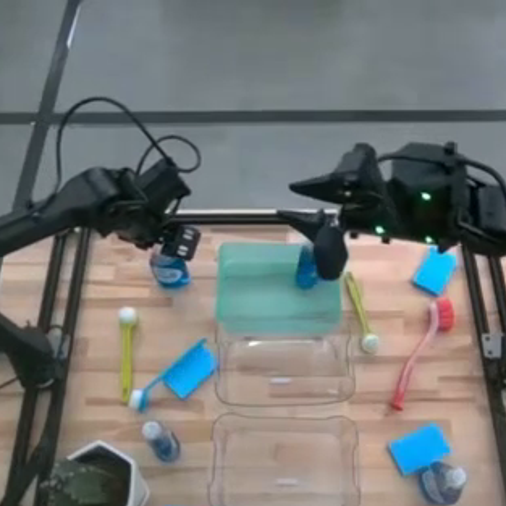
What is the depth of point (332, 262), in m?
0.601
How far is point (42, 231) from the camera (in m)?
0.692
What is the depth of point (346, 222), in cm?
63.2
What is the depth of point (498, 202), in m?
0.573
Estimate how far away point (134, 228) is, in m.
0.792
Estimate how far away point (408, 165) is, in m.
0.535
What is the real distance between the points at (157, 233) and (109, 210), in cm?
16.6
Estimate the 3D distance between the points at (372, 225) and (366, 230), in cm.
1.3
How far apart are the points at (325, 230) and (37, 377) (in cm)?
63.3
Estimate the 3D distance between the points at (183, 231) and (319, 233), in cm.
34.0
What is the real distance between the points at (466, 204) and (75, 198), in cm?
49.9
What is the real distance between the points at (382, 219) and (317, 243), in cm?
8.6
